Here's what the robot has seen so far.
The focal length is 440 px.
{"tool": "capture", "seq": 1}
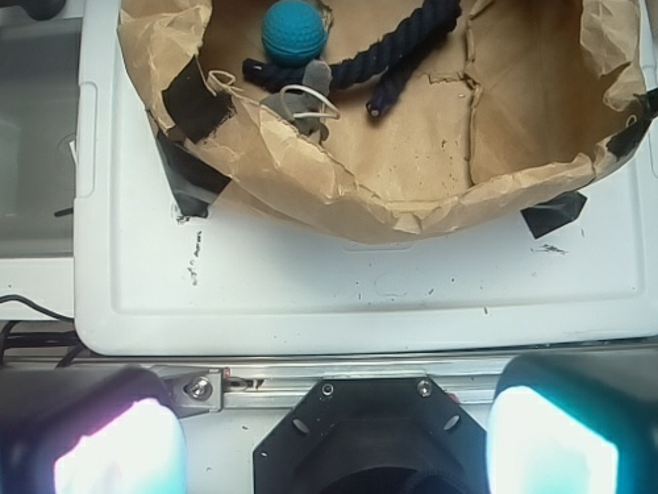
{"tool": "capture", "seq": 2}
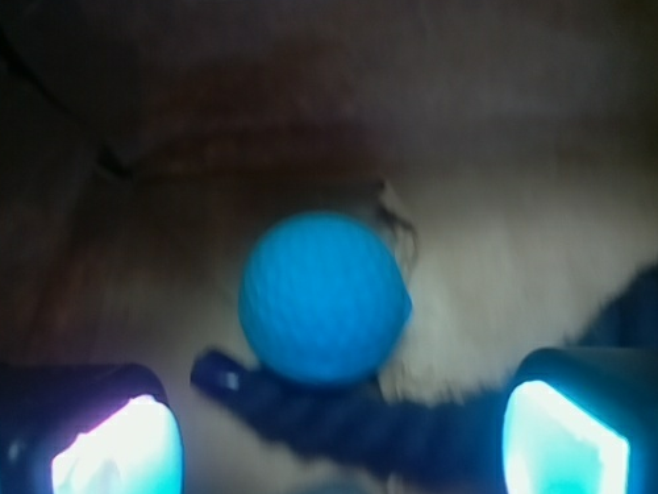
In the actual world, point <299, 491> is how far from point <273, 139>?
The estimated distance from point <273, 139> to point <299, 491> is 4.2 inches.
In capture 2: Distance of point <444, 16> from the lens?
In camera coordinates, point <444, 16> has a depth of 4.7 inches.
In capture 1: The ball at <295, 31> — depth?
The ball at <295, 31> lies at roughly 10.4 inches from the camera.
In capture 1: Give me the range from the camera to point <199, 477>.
Point <199, 477> appears at a camera distance of 11.4 inches.
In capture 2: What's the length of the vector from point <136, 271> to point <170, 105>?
The distance of point <136, 271> from point <170, 105> is about 2.2 inches.
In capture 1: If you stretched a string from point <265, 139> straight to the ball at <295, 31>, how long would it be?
The real-world distance between point <265, 139> and the ball at <295, 31> is approximately 5.1 inches.
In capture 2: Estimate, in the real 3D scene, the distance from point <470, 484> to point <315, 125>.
The Euclidean distance from point <470, 484> to point <315, 125> measures 4.5 inches.
